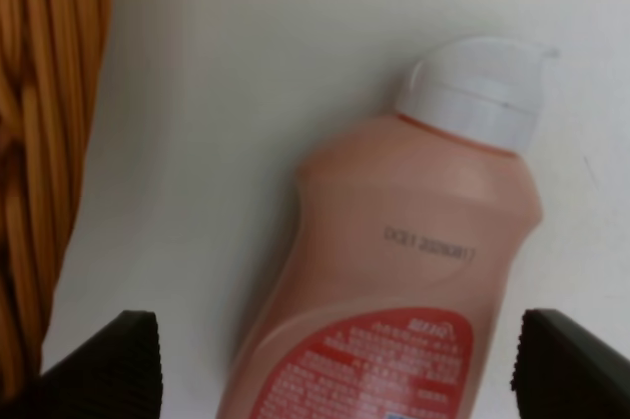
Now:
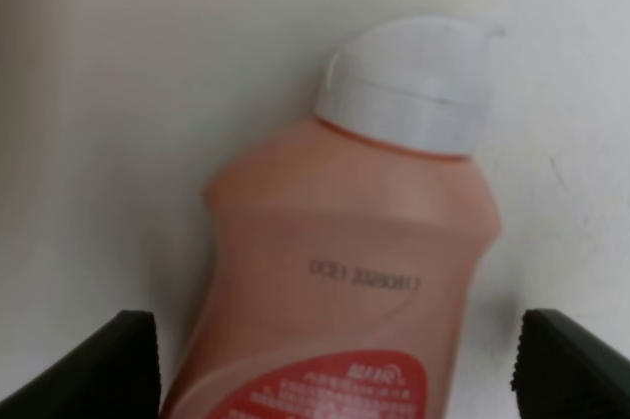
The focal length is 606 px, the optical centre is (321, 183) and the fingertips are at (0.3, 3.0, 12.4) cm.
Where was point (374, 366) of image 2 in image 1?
[431, 322]
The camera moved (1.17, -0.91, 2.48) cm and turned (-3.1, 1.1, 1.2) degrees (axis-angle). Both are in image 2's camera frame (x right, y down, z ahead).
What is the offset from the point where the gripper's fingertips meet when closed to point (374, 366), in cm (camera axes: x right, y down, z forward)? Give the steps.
In image 1: (431, 322)
Lens distortion: small
With the camera's turn undone = (431, 322) rotated by (3.1, -1.1, -1.2) degrees = (420, 285)
Disparity in y = 285 - 366 = -81 px
Pixels from centre = 285 - 183 = 102 px
Depth = (focal length × move down - pixels from centre × move ahead) / disparity = (606 × (-0.91) - 102 × 2.48) / (-81) = (-551.46 - 252.96) / (-81) = -804.42 / (-81) = 9.9 cm
Right of the camera = (x - centre x) × depth / focal length = (374 - 321) × 9.9 / 606 = 0.9 cm
Down from the camera = (y - centre y) × depth / focal length = (366 - 183) × 9.9 / 606 = 3.0 cm
Offset = (right, down, depth) - fingertips = (0.9, 3.0, 9.9) - (0.3, 3.0, 12.4) = (0.6, 0.0, -2.5) cm
Is that point where the fingertips would close? yes
